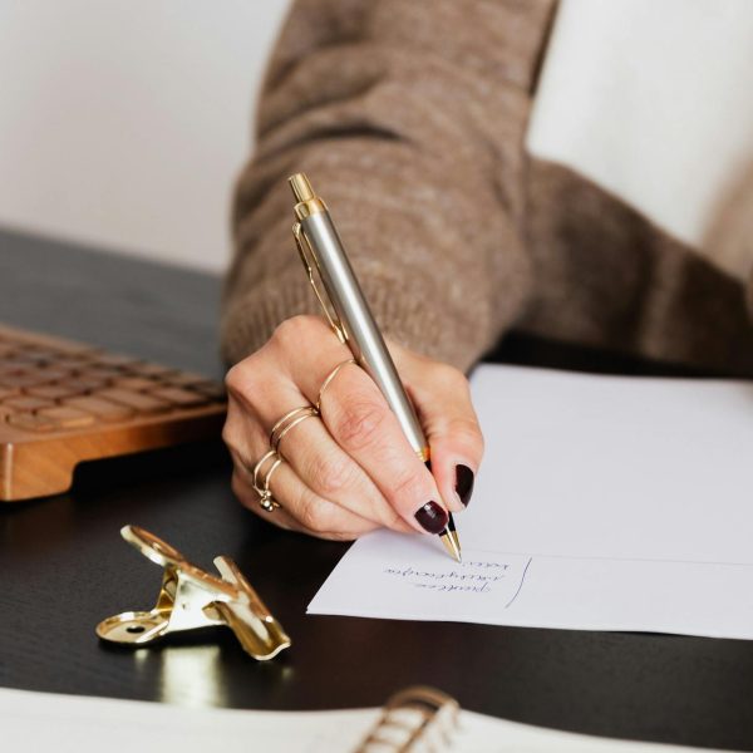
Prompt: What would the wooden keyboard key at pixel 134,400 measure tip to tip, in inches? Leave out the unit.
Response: 1.0

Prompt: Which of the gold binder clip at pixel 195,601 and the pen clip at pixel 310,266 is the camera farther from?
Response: pen clip

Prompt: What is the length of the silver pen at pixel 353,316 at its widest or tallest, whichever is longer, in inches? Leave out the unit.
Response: 5.0

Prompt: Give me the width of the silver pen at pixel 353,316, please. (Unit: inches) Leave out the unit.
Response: 0.4

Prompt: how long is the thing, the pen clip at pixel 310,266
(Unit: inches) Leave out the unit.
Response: 1.6

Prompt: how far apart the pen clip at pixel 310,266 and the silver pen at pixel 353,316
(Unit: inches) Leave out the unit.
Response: 1.3

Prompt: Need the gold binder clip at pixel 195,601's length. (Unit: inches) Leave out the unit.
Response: 2.0

